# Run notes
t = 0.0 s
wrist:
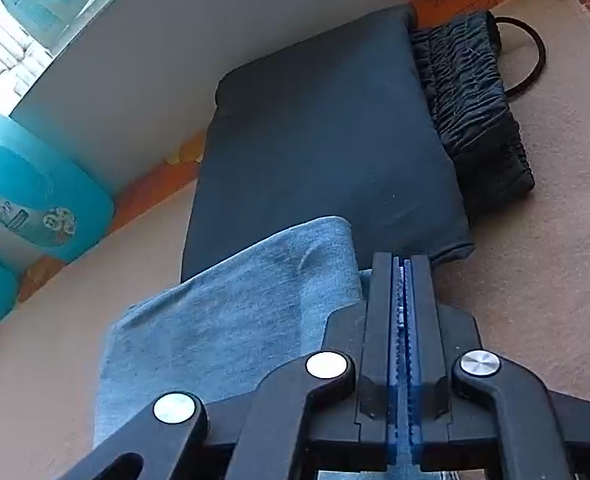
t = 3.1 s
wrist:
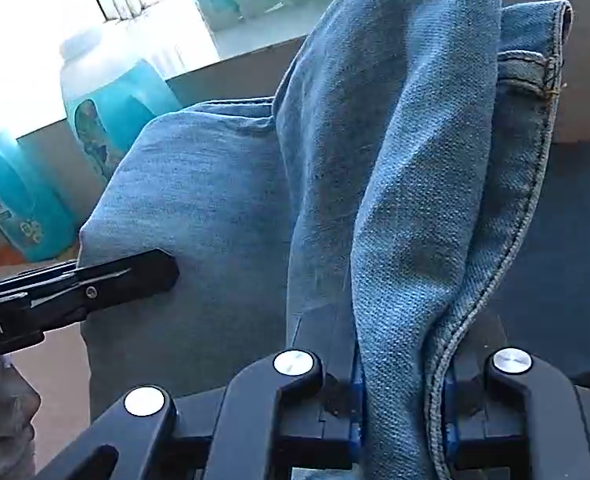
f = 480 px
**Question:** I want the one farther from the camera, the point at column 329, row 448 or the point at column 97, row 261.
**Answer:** the point at column 97, row 261

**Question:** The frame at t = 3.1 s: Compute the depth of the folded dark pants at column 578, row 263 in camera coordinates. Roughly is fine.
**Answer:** 11 inches

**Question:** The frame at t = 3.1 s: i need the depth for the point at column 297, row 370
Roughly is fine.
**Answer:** 3 inches

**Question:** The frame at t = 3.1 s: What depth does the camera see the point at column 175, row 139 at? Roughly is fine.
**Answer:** 10 inches

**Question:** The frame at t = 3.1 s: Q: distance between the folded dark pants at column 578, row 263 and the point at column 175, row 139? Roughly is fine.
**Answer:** 11 inches

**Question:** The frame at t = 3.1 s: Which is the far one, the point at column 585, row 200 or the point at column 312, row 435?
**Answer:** the point at column 585, row 200

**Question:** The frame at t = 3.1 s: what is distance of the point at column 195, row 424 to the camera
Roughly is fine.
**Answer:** 3 inches

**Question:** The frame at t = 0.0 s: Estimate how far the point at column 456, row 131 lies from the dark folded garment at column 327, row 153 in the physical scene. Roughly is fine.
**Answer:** 4 inches

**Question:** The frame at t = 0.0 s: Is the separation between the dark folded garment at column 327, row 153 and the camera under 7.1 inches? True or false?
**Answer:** false

